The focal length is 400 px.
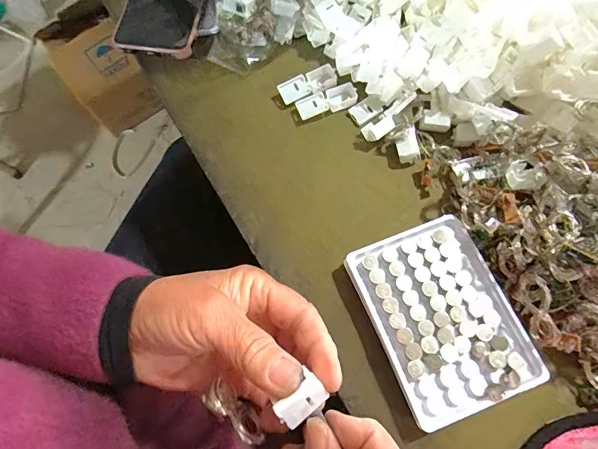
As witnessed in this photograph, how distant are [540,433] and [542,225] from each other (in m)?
0.141

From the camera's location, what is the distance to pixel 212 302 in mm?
215

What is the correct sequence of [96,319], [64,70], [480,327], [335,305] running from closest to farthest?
1. [96,319]
2. [480,327]
3. [335,305]
4. [64,70]

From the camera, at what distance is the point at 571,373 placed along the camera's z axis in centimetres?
28.2

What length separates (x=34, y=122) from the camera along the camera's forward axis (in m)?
1.225

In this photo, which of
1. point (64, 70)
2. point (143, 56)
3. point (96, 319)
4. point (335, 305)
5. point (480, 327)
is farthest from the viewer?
point (64, 70)

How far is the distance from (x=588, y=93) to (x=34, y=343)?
41.6cm

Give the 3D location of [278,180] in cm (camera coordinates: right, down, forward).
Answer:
(-1.8, -3.9, 34.9)

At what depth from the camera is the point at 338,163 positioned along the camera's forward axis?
0.351 meters

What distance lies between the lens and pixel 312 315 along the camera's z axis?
23.2cm

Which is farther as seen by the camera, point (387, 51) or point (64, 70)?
point (64, 70)

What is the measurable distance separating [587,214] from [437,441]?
0.617 ft

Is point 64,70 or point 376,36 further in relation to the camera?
point 64,70

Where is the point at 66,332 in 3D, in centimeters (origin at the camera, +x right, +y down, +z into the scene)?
(-13.4, 6.2, 23.0)

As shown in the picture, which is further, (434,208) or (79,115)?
(79,115)

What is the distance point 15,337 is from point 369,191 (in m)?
0.268

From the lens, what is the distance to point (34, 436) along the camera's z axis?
0.685ft

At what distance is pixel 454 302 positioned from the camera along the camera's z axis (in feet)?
0.928

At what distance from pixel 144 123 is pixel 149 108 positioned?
0.059 m

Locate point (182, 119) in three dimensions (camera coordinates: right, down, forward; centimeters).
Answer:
(-10.8, -9.7, 36.9)

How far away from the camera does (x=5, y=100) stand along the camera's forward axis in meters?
1.262

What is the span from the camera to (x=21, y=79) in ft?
4.195

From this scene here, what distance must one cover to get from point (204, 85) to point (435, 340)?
30.2 cm
